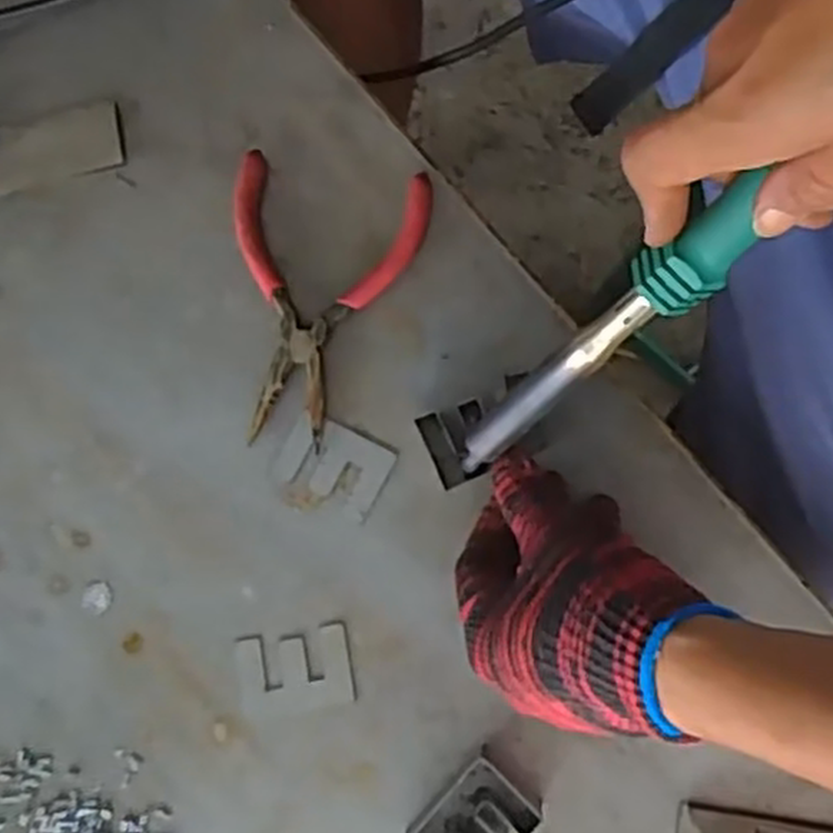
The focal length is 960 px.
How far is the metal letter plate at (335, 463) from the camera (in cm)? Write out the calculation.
Edges: (282, 444), (381, 491)
Actual size across the line of sight ≈ 5.4 cm
Apparent size = √((381 − 282)² + (491 − 444)²) = 110 px
Distance = focal length × actual size ÷ apparent size = 960 × 5.4 ÷ 110 = 47.1 cm
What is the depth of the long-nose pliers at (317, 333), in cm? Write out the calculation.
Edges: (251, 149), (249, 444)
Actual size across the line of sight ≈ 15.0 cm
Apparent size = √((251 − 249)² + (444 − 149)²) = 295 px
Distance = focal length × actual size ÷ apparent size = 960 × 15.0 ÷ 295 = 48.8 cm
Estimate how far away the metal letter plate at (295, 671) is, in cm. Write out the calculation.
Edges: (239, 682), (352, 662)
Actual size across the line of sight ≈ 5.5 cm
Apparent size = √((352 − 239)² + (682 − 662)²) = 115 px
Distance = focal length × actual size ÷ apparent size = 960 × 5.5 ÷ 115 = 45.9 cm
